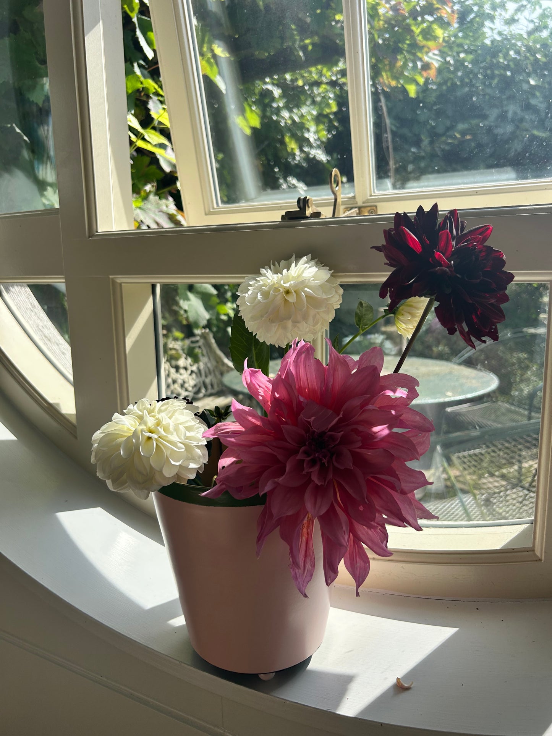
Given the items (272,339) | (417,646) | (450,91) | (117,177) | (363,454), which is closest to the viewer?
(363,454)

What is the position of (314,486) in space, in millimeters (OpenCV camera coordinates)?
(34, 104, 466)

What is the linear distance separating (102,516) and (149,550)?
137 millimetres

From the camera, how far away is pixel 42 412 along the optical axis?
3.83 feet

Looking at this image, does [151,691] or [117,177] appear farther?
[117,177]

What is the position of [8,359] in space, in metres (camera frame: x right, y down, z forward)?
(-0.61, -0.02, 1.20)

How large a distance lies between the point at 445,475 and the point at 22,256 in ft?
3.04

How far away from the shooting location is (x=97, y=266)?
960 mm

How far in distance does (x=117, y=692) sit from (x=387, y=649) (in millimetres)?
446

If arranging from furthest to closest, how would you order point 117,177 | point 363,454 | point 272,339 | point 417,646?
1. point 117,177
2. point 417,646
3. point 272,339
4. point 363,454

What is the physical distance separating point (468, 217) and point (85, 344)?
27.9 inches

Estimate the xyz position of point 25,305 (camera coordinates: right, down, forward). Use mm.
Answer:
(-596, -149, 1256)

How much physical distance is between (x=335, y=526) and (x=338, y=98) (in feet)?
2.74

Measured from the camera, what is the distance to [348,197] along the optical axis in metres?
1.00

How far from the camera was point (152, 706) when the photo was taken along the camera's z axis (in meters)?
0.81

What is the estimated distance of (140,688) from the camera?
2.68 feet

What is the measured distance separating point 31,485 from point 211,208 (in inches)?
27.1

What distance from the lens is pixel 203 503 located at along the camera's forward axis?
1.90ft

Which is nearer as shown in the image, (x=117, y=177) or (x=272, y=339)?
(x=272, y=339)

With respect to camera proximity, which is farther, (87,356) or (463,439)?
(87,356)

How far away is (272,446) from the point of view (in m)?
0.48

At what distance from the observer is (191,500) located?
59cm

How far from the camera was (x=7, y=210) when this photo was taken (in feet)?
3.93
